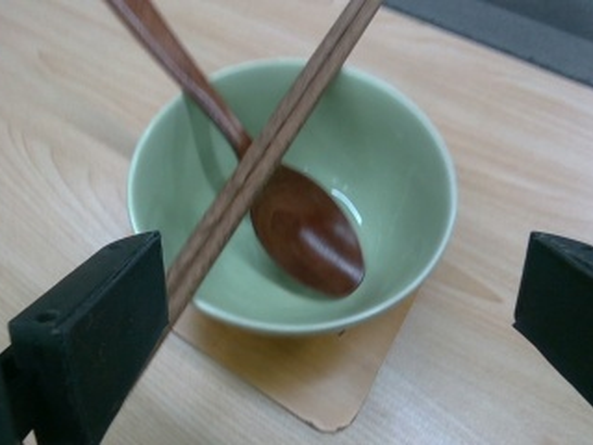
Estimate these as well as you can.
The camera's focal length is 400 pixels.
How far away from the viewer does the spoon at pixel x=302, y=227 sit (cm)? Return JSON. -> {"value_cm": 17.7}
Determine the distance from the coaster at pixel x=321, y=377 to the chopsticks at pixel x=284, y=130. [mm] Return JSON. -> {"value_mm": 107}
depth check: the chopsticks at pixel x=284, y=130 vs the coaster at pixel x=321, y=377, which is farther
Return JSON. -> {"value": "coaster"}
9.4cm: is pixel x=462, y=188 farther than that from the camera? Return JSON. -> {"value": true}
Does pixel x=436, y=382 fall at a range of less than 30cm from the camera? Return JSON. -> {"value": true}
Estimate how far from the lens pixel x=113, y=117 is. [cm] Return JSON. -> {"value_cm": 25.0}
